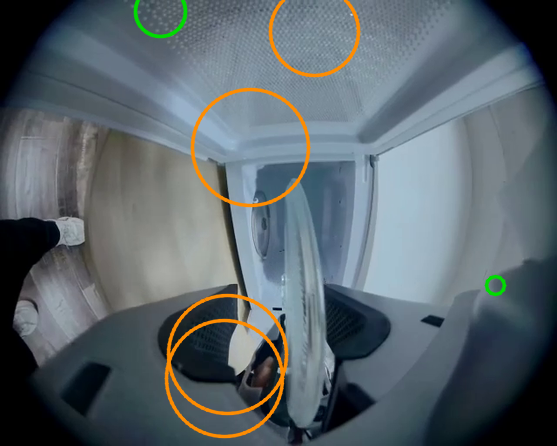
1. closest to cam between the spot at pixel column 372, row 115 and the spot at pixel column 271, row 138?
That would be the spot at pixel column 372, row 115.
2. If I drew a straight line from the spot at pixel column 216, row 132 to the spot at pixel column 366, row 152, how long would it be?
Looks like 7.2 inches.
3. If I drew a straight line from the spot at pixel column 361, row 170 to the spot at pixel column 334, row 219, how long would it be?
roughly 7.9 inches
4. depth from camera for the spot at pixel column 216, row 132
Maybe 4.2 inches.
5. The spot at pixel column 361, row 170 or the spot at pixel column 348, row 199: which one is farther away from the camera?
The spot at pixel column 348, row 199 is further.
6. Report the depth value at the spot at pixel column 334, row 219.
Roughly 14.1 inches.
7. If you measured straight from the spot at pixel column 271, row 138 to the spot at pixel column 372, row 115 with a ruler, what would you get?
4.1 inches
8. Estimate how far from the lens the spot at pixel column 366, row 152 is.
Maybe 5.7 inches.
